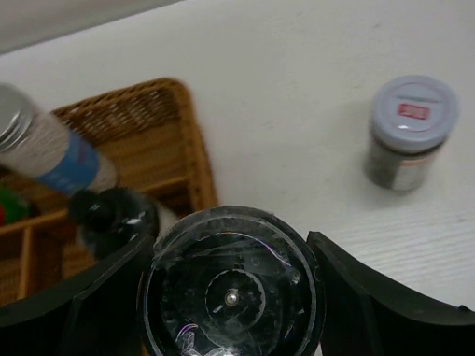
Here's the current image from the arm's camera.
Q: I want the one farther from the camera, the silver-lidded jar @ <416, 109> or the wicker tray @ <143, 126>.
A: That would be the wicker tray.
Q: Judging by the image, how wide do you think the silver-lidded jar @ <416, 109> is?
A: 5.4 centimeters wide.
